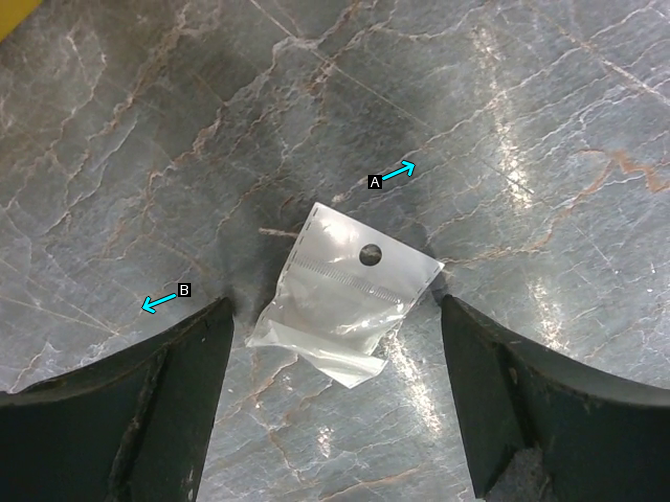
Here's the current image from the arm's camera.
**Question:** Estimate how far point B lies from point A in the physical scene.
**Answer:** 10.9 cm

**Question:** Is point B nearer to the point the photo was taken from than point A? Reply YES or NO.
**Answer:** NO

